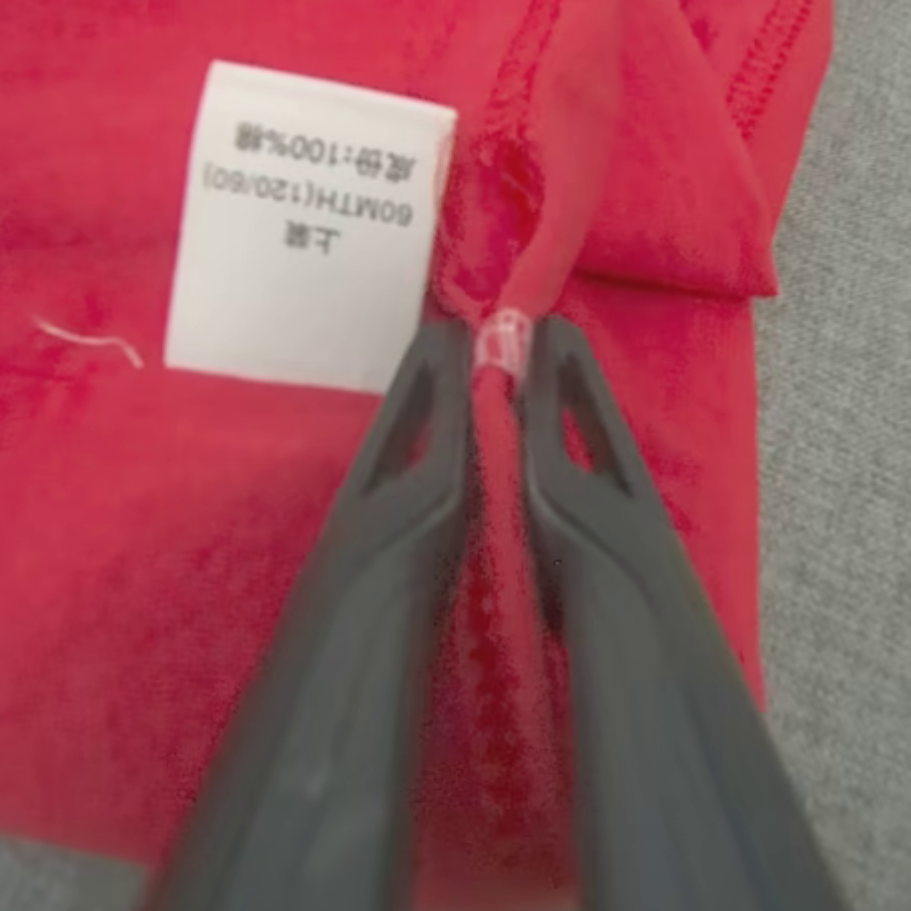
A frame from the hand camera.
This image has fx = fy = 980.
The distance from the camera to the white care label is 10.3 cm.
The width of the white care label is 2.6 cm.
